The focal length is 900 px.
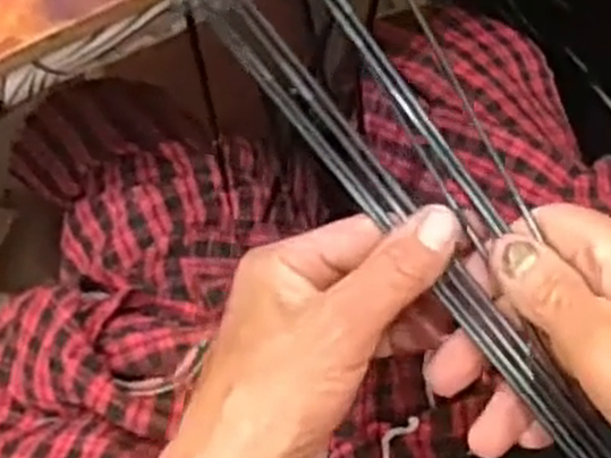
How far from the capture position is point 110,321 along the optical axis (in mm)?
497

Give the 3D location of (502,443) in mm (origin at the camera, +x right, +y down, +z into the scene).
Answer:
(73, 78, 332)

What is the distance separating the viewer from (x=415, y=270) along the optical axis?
0.327 meters

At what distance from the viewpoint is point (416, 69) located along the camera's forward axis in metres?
0.599

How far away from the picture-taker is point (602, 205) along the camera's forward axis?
522mm

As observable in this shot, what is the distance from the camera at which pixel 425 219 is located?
1.096 ft

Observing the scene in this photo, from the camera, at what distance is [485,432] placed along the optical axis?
1.090ft

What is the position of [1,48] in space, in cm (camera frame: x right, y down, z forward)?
(-13.0, -8.0, 41.0)

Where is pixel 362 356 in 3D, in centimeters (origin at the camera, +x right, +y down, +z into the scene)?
(2.1, 4.3, 31.9)

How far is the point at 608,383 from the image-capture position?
284 millimetres

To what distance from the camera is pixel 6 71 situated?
41.9 centimetres

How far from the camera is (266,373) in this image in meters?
0.312
